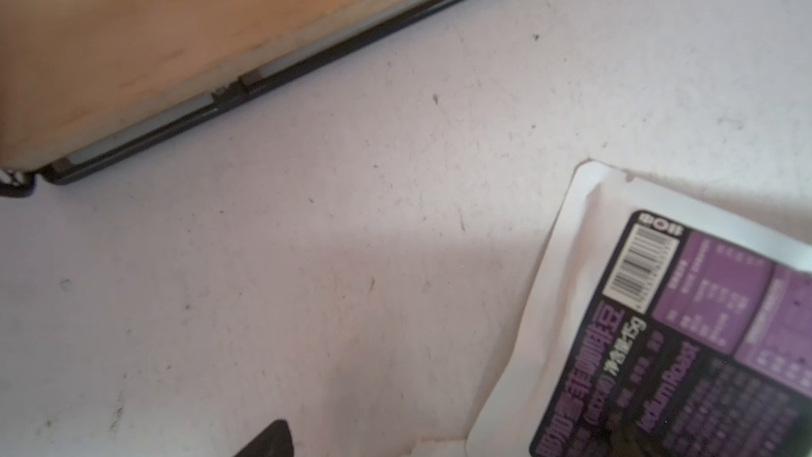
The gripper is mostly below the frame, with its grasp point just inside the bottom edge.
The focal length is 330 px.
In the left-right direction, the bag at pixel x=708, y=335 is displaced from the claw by 2.8 inches right.
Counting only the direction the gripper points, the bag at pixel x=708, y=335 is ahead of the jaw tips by 0.4 inches.
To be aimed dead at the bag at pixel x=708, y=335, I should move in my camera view up.
